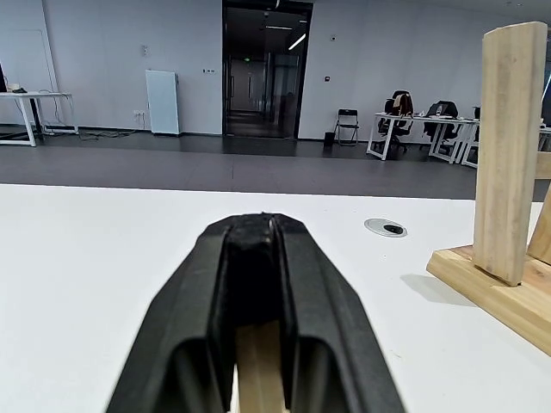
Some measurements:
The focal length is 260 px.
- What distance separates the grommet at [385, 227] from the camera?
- Looks like 14.6 inches.
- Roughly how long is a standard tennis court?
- A standard tennis court is about 23.8 metres long.
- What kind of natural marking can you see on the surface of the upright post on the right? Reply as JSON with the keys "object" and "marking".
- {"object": "upright post", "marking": "wood grain"}
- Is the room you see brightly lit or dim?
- Brightly lit
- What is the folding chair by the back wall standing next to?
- The folding chair is next to a small black bin by the wall.
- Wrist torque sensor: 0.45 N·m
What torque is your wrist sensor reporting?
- 0.45 N·m
